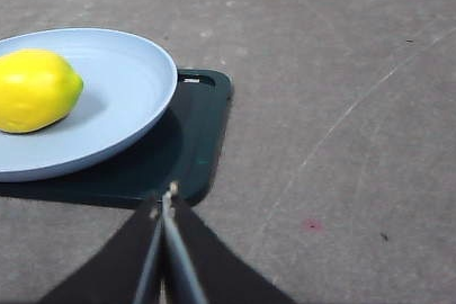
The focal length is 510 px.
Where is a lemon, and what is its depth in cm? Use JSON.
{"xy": [27, 88], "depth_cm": 33.8}
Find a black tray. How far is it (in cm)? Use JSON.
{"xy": [180, 149], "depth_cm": 34.4}
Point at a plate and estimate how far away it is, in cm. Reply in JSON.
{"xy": [127, 73], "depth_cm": 41.4}
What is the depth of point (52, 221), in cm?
30.3
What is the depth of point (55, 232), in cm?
29.5
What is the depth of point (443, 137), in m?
0.339
